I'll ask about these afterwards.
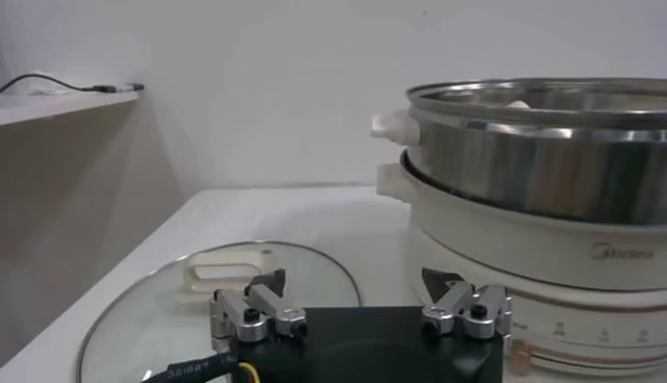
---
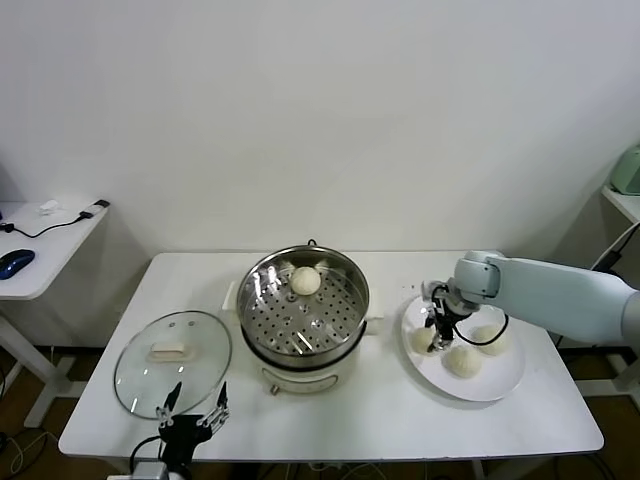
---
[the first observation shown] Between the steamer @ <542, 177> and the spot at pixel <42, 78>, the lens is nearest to the steamer @ <542, 177>.
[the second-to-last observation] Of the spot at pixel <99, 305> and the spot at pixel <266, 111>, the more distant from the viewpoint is the spot at pixel <266, 111>.
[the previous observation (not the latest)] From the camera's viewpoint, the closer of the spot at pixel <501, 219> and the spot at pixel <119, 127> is the spot at pixel <501, 219>.
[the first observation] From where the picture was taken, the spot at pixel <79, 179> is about 77.4 cm away.
